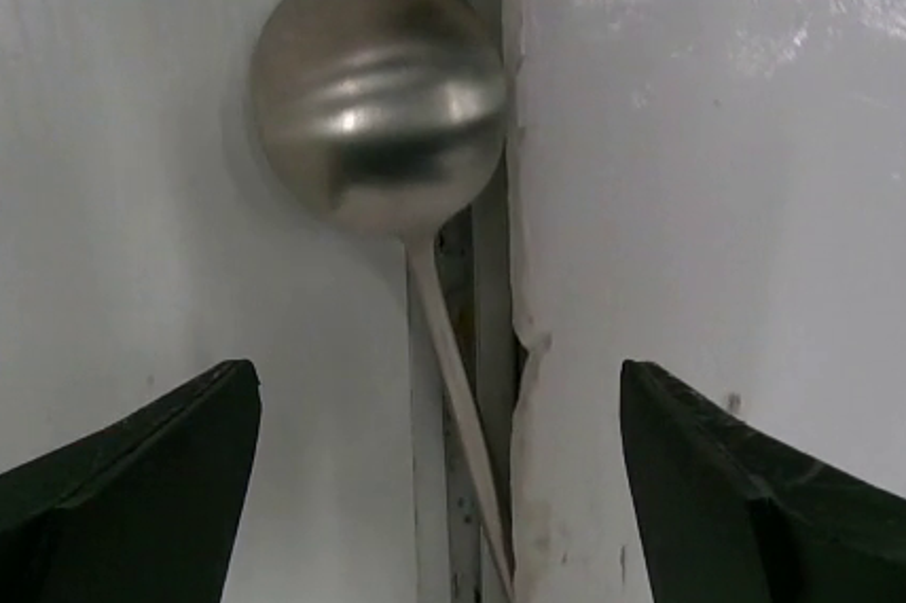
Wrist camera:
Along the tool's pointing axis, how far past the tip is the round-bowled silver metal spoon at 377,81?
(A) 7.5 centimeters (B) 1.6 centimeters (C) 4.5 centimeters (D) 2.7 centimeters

(C)

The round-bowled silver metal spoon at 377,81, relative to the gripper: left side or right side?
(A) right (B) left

(B)

